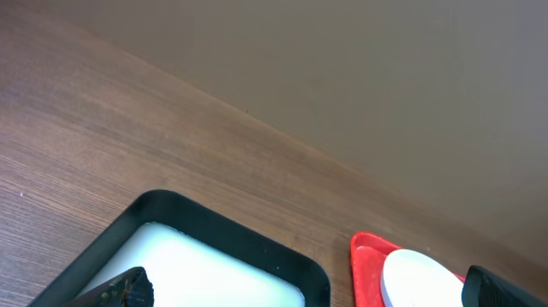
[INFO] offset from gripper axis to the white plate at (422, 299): Right by 0.151 m, down by 0.257 m.
